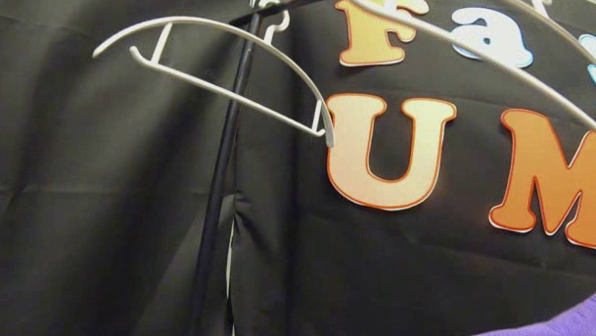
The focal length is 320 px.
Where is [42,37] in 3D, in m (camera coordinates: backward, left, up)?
(-0.407, 0.469, 0.319)

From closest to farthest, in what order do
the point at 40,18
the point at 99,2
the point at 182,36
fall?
the point at 40,18, the point at 99,2, the point at 182,36

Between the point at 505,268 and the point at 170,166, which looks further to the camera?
the point at 170,166

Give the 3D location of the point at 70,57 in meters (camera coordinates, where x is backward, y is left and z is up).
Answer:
(-0.472, 0.435, 0.276)

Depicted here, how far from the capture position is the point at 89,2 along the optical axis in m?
0.491

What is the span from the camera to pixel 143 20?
0.627m

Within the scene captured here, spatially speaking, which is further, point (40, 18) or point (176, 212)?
point (176, 212)

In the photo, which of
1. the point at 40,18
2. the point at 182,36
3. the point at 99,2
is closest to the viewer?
the point at 40,18

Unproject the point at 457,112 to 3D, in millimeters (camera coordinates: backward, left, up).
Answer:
(-666, -380, 160)

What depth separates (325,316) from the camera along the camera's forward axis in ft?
2.465

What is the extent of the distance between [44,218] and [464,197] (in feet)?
2.806

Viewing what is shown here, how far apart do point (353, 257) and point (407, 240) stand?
14.5 cm

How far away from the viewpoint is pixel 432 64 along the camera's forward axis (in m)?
0.713

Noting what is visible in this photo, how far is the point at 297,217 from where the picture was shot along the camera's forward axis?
0.845 meters

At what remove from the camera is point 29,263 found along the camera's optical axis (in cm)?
38.1

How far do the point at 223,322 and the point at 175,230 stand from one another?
1.472 ft

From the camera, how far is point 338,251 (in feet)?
2.497

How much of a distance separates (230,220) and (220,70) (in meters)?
0.520

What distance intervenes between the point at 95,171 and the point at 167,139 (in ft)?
0.686

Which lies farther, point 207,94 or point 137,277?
point 207,94

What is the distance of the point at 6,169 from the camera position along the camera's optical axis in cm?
36.1

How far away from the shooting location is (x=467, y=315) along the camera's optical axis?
569mm

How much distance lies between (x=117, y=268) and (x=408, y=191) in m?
0.681
